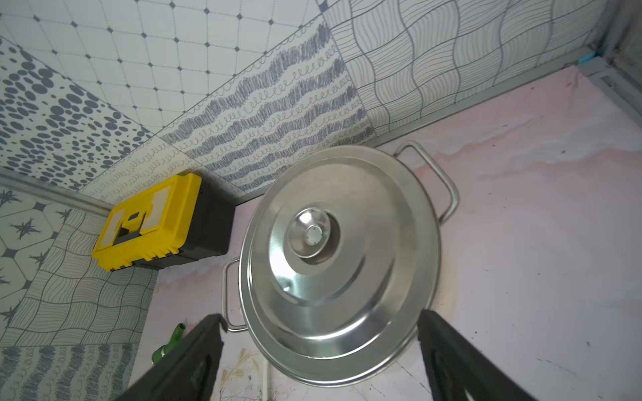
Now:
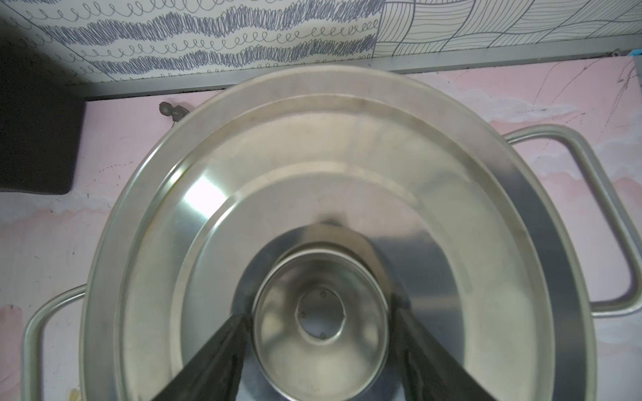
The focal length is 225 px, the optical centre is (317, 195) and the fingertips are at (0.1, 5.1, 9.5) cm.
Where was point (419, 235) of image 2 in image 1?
[345, 197]
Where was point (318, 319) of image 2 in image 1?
[312, 237]
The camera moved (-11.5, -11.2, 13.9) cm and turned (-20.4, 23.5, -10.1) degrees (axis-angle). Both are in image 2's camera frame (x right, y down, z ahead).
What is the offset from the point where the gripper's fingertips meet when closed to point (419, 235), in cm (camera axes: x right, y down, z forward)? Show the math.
Match in image 1: (345, 197)
Lens distortion: small
Without the rotation = (345, 197) rotated by (20.4, -23.5, 10.1) degrees = (256, 108)
Disparity in x = 256 - 419 = -163 px
Pixels from centre = 256 - 317 = -61 px
Depth = (focal length × move right - pixels from centre × move ahead) / disparity = (225 × (-11.5) - (-61) × 13.9) / (-163) = (-2587.5 - (-847.9)) / (-163) = -1739.6 / (-163) = 10.7 cm
Right of the camera = (x - centre x) × depth / focal length = (419 - 317) × 10.7 / 225 = 4.9 cm
Down from the camera = (y - centre y) × depth / focal length = (235 - 195) × 10.7 / 225 = 1.9 cm
From the fingertips = (right, down, depth) - fingertips = (4.9, 1.9, 10.7) - (0.1, 5.1, 9.5) = (4.8, -3.2, 1.2) cm
If I closed now, would that point be between the fingertips? no
